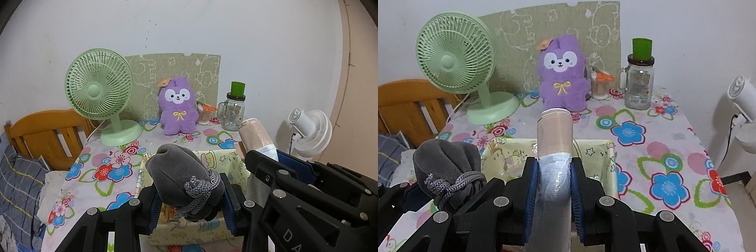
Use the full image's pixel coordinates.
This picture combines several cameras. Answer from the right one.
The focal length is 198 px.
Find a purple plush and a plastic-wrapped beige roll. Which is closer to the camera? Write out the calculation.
Purple plush: at (562, 74), depth ≈ 50.9 cm
Plastic-wrapped beige roll: at (554, 148), depth ≈ 12.1 cm
Compare the depths: 12.1 < 50.9
Answer: plastic-wrapped beige roll
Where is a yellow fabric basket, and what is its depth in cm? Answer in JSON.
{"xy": [613, 170], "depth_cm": 23.2}
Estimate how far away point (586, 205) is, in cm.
7.6
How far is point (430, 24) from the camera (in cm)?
35.4
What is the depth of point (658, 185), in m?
0.298
